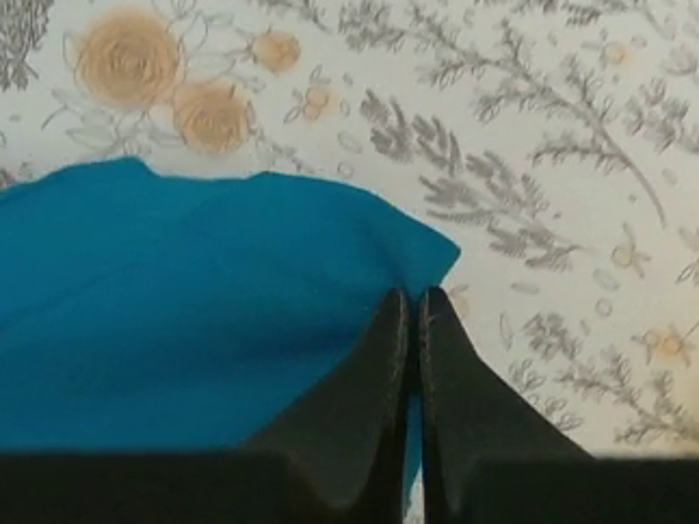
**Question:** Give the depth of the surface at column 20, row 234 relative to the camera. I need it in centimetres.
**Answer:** 31.2 centimetres.

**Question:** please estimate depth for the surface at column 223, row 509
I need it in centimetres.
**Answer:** 3.4 centimetres.

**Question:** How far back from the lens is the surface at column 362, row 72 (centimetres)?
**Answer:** 34.5 centimetres.

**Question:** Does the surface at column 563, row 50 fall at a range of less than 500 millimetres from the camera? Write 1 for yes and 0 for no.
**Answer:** 1

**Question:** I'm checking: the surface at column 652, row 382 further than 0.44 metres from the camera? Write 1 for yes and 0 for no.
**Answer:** 0

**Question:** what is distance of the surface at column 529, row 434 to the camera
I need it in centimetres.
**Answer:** 8.4 centimetres.

